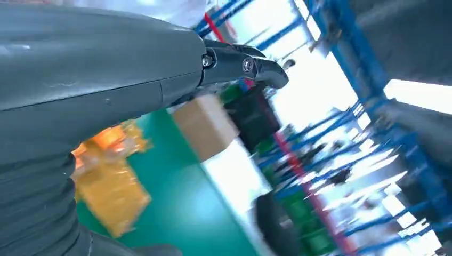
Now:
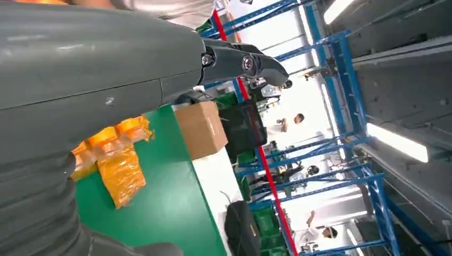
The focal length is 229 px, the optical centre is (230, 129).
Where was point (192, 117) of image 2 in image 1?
[192, 114]
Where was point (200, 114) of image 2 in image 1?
[199, 110]
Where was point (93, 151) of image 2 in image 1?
hidden
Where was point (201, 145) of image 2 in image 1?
[208, 143]
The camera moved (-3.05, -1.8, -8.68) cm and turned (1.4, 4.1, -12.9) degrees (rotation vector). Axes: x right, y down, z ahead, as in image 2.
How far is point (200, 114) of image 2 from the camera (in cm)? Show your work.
Same point in image 1: (199, 110)
Lens distortion: small
Corrected for the turn = (199, 110) rotated by (-1.4, -4.1, 12.9) degrees = (187, 107)
Disparity in x = 187 - 200 = -13 px
Pixels from centre = 187 - 230 = -43 px
Depth = (focal length · move right - pixels from centre · move ahead) / disparity = (229 · (-3.05) - (-43) · (-8.68)) / (-13) = (-698.45 - 373.24) / (-13) = -1071.69 / (-13) = 82.4 cm
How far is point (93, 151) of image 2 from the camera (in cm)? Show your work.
Same point in image 1: hidden, so can't triangulate
Estimated depth ≈ 41.3 cm
